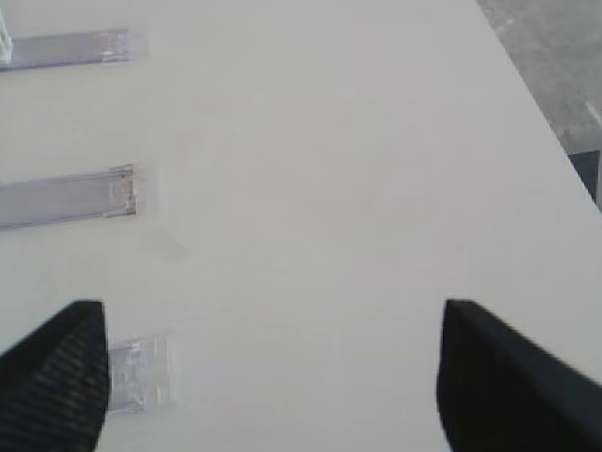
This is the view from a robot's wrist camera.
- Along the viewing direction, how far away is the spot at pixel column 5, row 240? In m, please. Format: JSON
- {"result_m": 0.369}
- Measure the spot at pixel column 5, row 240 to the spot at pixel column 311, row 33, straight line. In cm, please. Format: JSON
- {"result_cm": 27.5}
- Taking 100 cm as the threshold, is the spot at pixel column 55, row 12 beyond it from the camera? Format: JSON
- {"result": false}
